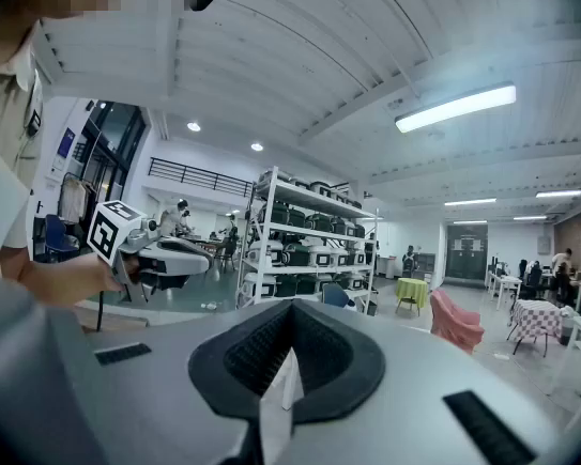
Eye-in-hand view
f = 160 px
further back: point x=407, y=260 or point x=196, y=310: Point x=407, y=260
sensor-to-point x=403, y=115 distance: 1.11 m
camera range to point x=424, y=247: 4.53 m
